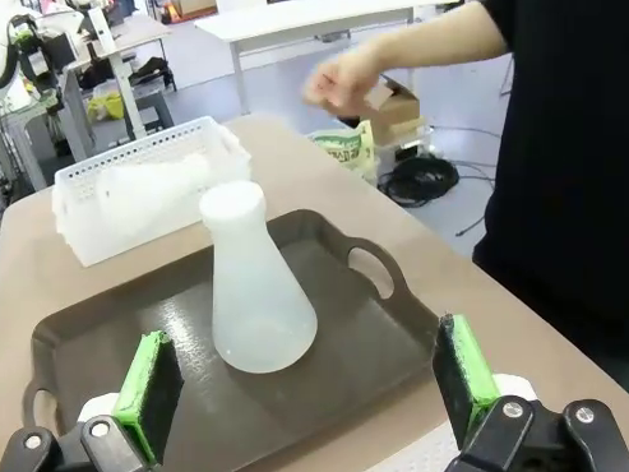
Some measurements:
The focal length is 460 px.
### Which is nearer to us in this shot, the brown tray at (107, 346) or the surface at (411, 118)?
the brown tray at (107, 346)

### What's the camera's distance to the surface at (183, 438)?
Roughly 38.0 centimeters.

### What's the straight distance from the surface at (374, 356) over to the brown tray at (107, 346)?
About 29.3 centimeters, straight-line.

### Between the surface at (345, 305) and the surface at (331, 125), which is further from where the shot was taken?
The surface at (331, 125) is farther.

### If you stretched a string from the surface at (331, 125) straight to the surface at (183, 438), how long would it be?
267.3 centimeters or so.

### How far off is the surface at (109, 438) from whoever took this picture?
Maybe 8.5 centimeters.

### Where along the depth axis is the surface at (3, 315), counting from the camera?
53.1 centimeters or so.

